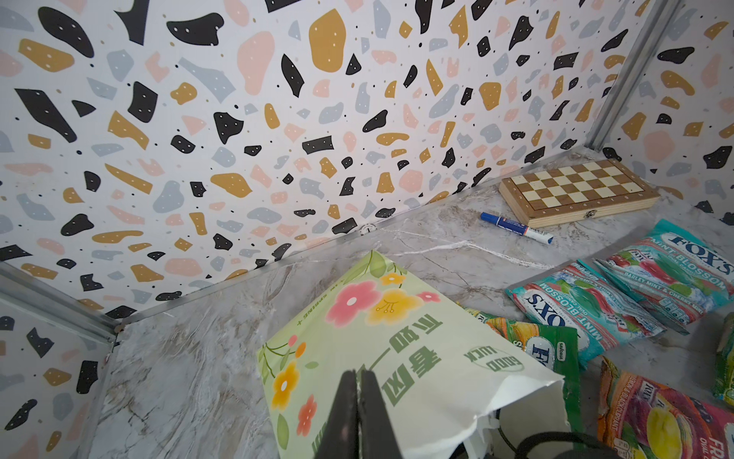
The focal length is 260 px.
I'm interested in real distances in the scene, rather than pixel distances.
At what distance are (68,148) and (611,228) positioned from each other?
0.866 m

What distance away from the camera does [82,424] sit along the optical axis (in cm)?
44.5

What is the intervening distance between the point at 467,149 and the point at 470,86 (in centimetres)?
12.6

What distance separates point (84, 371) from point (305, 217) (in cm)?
48.6

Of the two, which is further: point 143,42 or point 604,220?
point 604,220

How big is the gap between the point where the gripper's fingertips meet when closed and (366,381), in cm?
0.9

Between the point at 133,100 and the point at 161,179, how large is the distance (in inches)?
4.20

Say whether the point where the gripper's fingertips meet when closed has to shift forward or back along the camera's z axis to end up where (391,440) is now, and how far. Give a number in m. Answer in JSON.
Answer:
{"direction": "back", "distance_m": 0.030}

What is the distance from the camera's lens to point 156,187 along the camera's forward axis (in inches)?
15.67

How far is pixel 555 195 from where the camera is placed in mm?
515

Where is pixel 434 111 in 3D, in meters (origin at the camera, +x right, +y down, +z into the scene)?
(0.133, -0.223, 0.476)

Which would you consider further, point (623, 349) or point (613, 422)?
point (623, 349)

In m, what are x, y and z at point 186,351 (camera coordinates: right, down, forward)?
(-0.314, 0.186, 0.458)

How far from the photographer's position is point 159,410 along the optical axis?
40.3 cm

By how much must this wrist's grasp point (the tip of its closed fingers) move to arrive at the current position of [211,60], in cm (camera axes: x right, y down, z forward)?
(-19.1, -26.2, 22.9)

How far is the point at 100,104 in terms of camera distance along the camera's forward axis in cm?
31.4

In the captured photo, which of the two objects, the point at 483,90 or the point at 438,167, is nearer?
the point at 483,90

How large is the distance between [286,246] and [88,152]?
1.066ft

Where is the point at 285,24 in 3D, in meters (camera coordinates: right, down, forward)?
(-0.098, -0.257, 0.327)

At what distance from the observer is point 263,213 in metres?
0.494

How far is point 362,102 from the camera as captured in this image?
42.2 centimetres

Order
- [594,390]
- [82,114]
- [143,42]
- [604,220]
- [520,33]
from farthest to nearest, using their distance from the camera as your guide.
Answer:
1. [604,220]
2. [520,33]
3. [594,390]
4. [82,114]
5. [143,42]

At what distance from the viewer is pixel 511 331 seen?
0.378 meters

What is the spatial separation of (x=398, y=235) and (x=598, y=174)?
1.400 feet

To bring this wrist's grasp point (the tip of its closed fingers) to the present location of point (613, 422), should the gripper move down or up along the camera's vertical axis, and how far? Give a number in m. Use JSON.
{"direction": "down", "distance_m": 0.146}

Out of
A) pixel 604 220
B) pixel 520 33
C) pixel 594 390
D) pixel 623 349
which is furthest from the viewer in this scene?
pixel 604 220

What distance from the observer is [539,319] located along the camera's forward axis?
1.248 ft
